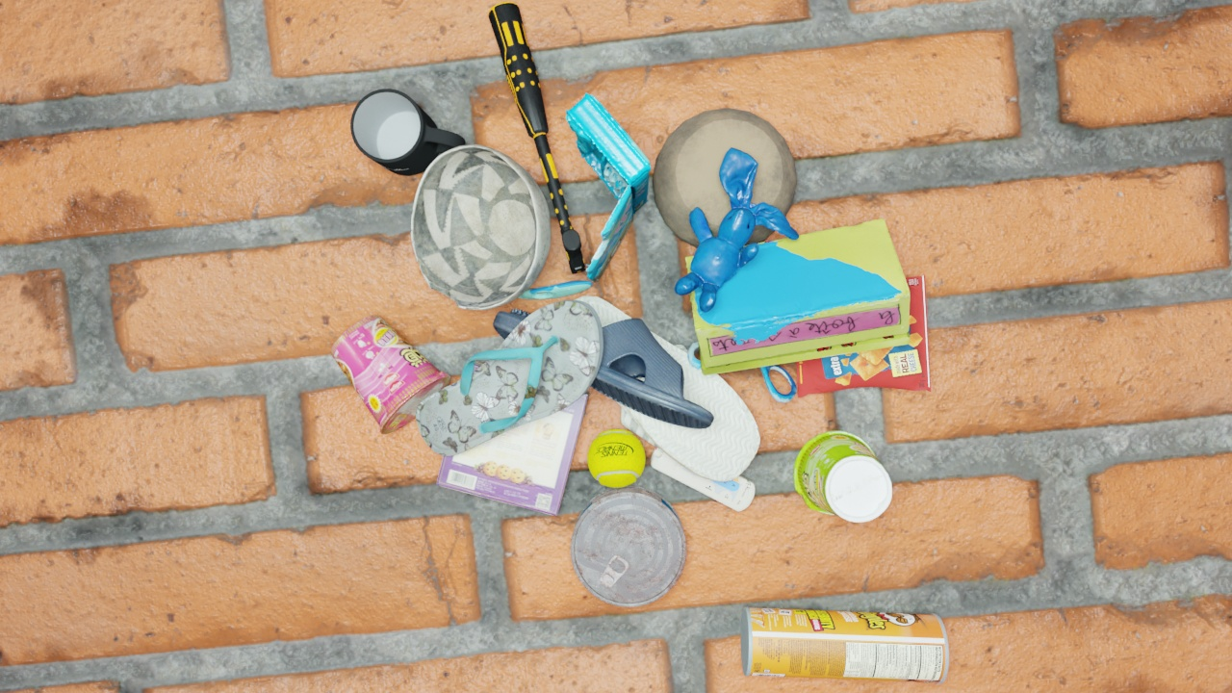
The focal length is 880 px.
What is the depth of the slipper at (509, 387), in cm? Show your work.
Edge pixels: (429, 447), (599, 320)
Physical span parallel to the image plane ≈ 21.9 cm
Span in the image = √((599 − 429)² + (447 − 320)²) = 212 px
Distance from the camera = focal length × physical span / span in the image = 880 × 21.9 / 212 = 90.9 cm
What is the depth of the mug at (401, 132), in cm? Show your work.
Edge pixels: (358, 102), (432, 160)
Physical span parallel to the image plane ≈ 10.4 cm
Span in the image = √((432 − 358)² + (160 − 102)²) = 94 px
Distance from the camera = focal length × physical span / span in the image = 880 × 10.4 / 94 = 97.4 cm
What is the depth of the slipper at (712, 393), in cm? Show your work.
Edge pixels: (577, 298), (754, 418)
Physical span parallel to the image plane ≈ 24.1 cm
Span in the image = √((754 − 577)² + (418 − 298)²) = 214 px
Distance from the camera = focal length × physical span / span in the image = 880 × 24.1 / 214 = 99.1 cm
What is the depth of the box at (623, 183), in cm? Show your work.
Edge pixels: (582, 98), (604, 269)
Physical span parallel to the image plane ≈ 17.7 cm
Span in the image = √((604 − 582)² + (269 − 98)²) = 172 px
Distance from the camera = focal length × physical span / span in the image = 880 × 17.7 / 172 = 90.6 cm
